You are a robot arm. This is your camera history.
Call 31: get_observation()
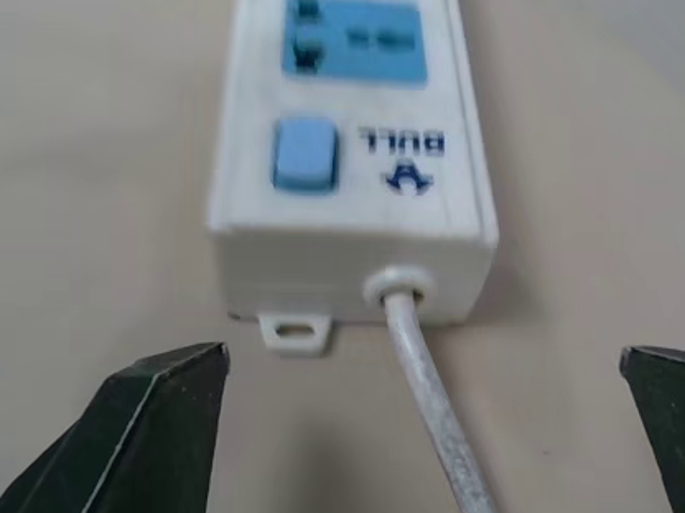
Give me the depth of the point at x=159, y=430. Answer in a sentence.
Along the camera's viewing axis, the point at x=159, y=430 is 7.2 centimeters out.
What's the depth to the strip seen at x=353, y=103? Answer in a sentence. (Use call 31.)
The range from the camera to the strip seen at x=353, y=103 is 14.8 centimeters.
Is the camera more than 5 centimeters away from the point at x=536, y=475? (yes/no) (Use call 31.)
yes
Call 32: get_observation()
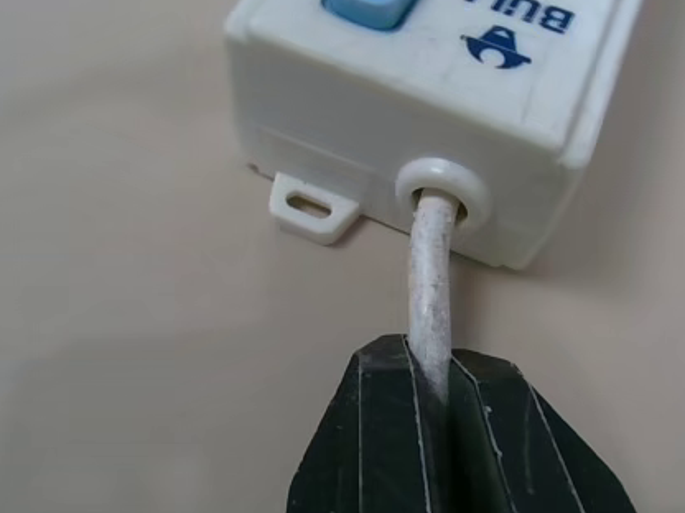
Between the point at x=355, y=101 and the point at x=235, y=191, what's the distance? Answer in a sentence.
A string stretched from the point at x=355, y=101 to the point at x=235, y=191 would measure 3.5 centimeters.
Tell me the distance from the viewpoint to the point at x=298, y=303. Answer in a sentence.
From the viewpoint of this photo, the point at x=298, y=303 is 12.3 centimeters away.
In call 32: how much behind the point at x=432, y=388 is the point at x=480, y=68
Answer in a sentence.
The depth of the point at x=480, y=68 exceeds that of the point at x=432, y=388 by 2.4 centimeters.
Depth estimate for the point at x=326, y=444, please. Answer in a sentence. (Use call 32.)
The distance between the lens and the point at x=326, y=444 is 6.8 centimeters.
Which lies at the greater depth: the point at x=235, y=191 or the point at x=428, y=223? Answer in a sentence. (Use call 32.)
Of the point at x=235, y=191 and the point at x=428, y=223, the one with the larger depth is the point at x=235, y=191.
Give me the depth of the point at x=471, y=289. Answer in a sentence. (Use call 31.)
The z-distance from the camera to the point at x=471, y=289 is 14.1 centimeters.
